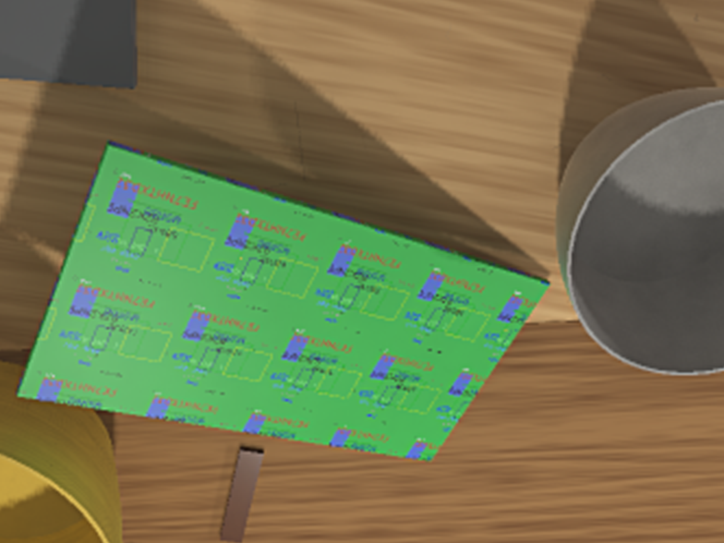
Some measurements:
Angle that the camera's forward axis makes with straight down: 27°
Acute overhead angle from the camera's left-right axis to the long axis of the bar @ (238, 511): 76°
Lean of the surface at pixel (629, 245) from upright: 90°
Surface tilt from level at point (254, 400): 16°
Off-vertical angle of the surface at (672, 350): 8°
